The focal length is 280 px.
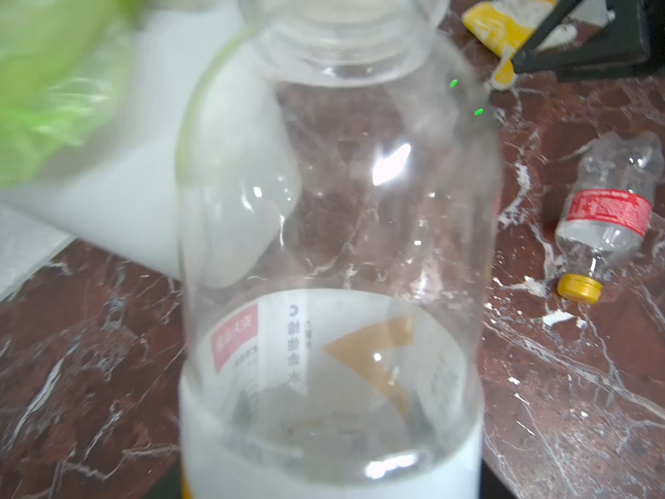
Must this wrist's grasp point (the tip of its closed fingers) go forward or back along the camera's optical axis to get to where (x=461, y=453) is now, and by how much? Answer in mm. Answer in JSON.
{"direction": "back", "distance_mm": 28}

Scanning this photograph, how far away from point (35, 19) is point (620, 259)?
0.414 meters

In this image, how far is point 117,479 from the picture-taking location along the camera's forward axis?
0.294 metres

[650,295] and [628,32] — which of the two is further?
[650,295]

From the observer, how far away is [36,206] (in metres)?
0.157

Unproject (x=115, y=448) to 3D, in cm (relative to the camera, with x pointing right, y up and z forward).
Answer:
(-24.1, -20.6, 30.7)

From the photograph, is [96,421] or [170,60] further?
[96,421]

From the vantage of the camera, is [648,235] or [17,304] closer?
[648,235]

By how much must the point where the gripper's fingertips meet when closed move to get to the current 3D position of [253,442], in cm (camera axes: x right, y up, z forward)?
(-2.4, -0.9, -0.1)

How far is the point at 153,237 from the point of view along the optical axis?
0.215m

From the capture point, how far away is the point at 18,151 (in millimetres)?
112

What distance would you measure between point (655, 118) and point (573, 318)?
0.884ft

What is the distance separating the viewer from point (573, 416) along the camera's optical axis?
24.7cm

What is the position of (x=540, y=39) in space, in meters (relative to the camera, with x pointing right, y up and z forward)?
(0.152, 0.144, 0.206)

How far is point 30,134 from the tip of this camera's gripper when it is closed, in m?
0.152

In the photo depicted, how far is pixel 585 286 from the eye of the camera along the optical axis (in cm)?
25.9

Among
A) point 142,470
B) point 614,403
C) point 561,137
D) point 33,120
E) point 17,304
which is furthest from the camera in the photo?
point 17,304

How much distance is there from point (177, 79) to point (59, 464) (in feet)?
1.359

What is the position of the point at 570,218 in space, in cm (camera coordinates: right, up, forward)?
(23.3, 2.8, 27.7)

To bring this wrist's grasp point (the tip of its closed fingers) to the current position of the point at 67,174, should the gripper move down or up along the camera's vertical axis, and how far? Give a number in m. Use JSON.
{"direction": "up", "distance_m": 0.089}

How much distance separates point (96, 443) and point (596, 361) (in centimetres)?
52.4

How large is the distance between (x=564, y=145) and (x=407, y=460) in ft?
1.336

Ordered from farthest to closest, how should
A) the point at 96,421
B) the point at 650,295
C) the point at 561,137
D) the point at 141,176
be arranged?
the point at 561,137 → the point at 96,421 → the point at 650,295 → the point at 141,176

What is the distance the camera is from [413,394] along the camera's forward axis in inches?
8.12

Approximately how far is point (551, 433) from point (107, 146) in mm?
387

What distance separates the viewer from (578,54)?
0.185 metres

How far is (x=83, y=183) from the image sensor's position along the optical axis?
16.0cm
